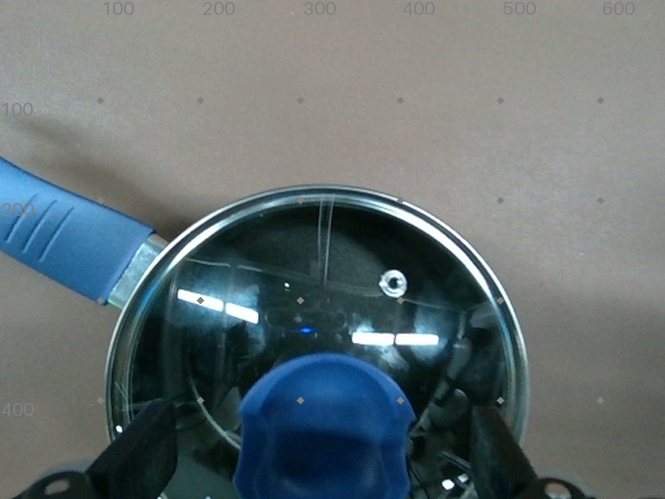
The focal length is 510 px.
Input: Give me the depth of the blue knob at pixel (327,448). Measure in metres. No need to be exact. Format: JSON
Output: {"answer_m": 0.16}
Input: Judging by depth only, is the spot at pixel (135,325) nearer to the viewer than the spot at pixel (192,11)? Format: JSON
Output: {"answer": true}
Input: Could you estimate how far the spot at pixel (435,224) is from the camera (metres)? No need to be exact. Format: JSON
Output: {"answer_m": 0.20}
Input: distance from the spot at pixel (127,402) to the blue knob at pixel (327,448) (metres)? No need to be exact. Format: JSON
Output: {"answer_m": 0.09}
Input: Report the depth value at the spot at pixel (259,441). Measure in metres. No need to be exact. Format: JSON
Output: {"answer_m": 0.16}
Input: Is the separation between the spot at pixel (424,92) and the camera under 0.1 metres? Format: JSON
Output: {"answer": false}
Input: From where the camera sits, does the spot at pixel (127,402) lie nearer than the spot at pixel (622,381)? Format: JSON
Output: {"answer": true}
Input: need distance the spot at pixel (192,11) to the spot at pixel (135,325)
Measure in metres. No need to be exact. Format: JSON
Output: {"answer_m": 0.18}
